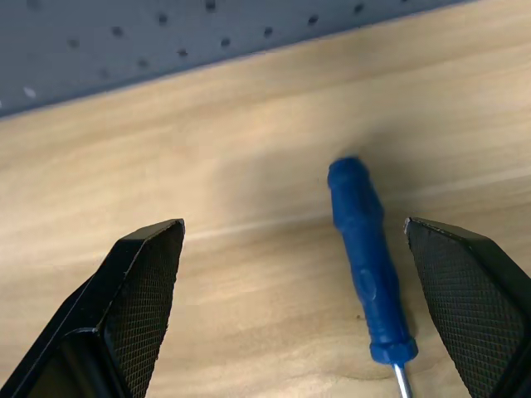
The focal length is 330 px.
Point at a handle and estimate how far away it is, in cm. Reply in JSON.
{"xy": [365, 256], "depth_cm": 13.5}
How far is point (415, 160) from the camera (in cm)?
15.9
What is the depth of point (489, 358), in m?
0.064
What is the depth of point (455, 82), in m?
0.167
